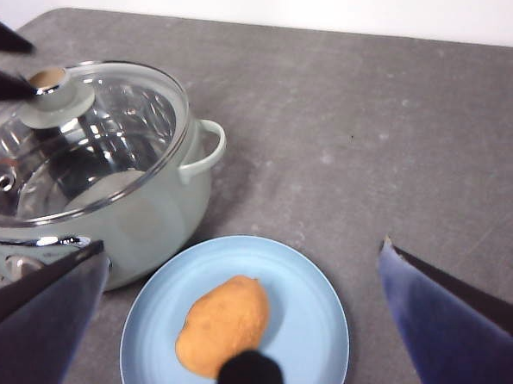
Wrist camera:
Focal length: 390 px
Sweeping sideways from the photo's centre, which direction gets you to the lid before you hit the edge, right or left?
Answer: left
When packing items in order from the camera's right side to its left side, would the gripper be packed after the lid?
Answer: no
